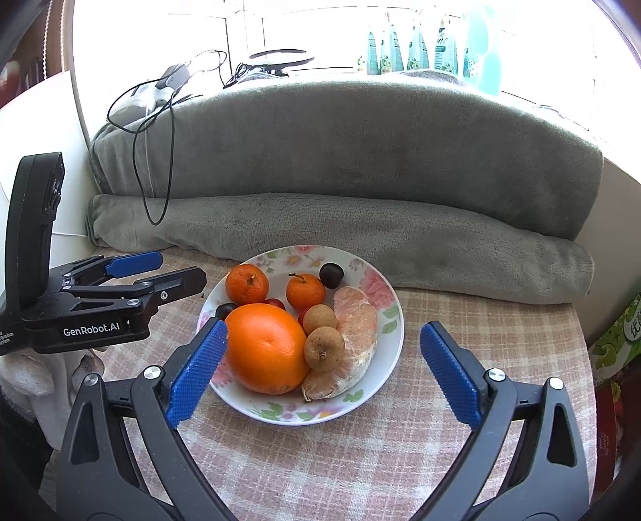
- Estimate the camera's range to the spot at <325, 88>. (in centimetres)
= 19.1
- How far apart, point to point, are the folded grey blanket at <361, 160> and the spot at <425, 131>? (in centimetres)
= 7.1
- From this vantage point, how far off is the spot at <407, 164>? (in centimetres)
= 21.9
